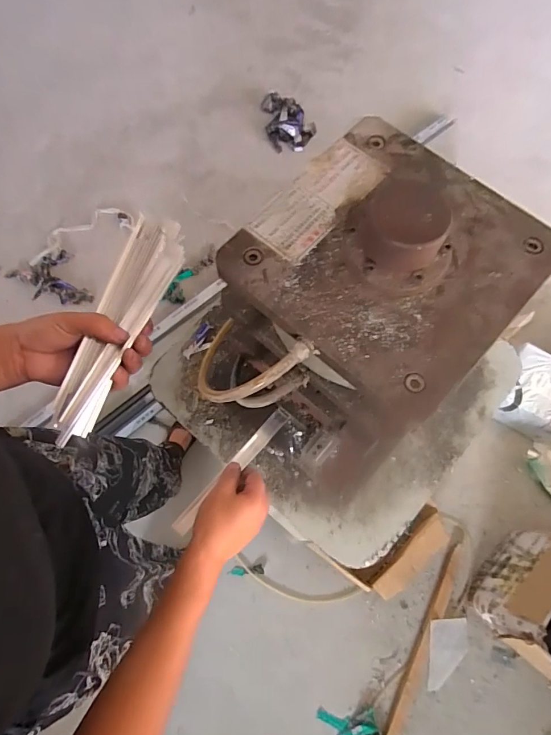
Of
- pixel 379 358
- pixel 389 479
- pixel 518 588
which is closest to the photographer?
pixel 379 358

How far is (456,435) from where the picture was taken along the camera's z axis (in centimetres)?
59.7

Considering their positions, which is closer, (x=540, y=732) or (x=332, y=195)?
(x=332, y=195)

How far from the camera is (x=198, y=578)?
1.215 feet

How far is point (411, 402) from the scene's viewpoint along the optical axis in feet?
1.066

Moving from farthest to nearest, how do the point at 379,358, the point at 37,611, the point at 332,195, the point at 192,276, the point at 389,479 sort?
the point at 192,276 > the point at 389,479 > the point at 332,195 > the point at 379,358 > the point at 37,611

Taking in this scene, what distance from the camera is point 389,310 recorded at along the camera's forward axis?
35.4 cm

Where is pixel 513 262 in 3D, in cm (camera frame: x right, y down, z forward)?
(19.9, -8.5, 37.7)

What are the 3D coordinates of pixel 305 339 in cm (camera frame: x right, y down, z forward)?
(2.3, -2.0, 34.0)

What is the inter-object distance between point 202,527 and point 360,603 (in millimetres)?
1117

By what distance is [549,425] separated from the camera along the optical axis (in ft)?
4.513

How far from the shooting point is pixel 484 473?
142.9 centimetres

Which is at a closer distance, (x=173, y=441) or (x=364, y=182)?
(x=364, y=182)

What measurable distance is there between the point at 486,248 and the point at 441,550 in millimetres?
1252

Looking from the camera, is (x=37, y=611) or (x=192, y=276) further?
(x=192, y=276)

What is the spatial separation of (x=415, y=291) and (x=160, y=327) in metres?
1.341

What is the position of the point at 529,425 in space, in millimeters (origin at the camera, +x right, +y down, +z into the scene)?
(839, 201, 1417)

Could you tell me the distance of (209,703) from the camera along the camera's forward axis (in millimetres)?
1141

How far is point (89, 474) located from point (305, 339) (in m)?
0.425

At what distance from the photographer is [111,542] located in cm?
50.1

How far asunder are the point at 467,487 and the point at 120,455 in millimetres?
1182

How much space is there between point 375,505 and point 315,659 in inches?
39.28

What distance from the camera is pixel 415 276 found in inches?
13.79
